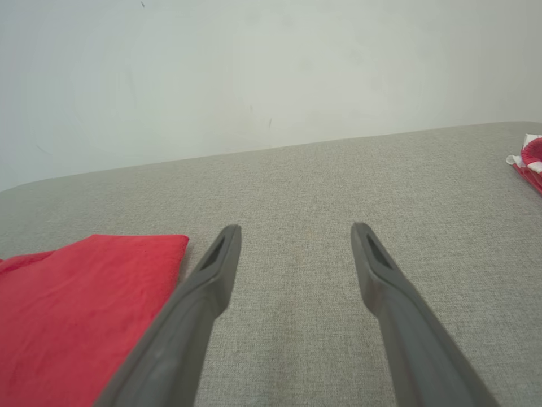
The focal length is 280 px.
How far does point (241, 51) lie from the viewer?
569 mm

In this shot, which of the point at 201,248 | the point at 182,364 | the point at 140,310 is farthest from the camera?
the point at 201,248

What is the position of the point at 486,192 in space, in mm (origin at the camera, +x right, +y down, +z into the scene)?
(203, -12, 238)

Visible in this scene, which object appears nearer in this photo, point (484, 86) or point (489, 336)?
point (489, 336)

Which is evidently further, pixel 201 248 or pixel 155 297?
pixel 201 248

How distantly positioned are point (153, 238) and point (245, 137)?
1.469ft

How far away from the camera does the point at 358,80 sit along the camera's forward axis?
0.555 metres

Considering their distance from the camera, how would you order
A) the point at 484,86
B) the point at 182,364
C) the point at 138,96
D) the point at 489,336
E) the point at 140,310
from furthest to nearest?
the point at 138,96 > the point at 484,86 > the point at 140,310 > the point at 489,336 > the point at 182,364

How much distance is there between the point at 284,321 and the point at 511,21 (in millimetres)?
654

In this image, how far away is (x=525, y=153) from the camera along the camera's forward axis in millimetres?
236

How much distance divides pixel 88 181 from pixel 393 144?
45.4 cm

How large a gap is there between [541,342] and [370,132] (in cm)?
53.1

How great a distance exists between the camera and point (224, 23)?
1.812ft

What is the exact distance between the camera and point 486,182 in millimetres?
250

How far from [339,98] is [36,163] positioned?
2.557ft

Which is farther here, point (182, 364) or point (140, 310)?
point (140, 310)

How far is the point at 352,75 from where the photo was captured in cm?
55.3

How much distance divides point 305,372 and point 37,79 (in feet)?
2.711

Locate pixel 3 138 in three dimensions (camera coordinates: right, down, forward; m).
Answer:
(-0.667, -0.160, 0.754)

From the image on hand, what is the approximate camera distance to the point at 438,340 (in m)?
0.057

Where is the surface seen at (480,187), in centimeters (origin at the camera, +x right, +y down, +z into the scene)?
(20.2, -1.6, 24.4)

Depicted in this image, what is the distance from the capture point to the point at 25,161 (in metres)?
0.778

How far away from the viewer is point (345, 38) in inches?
20.67
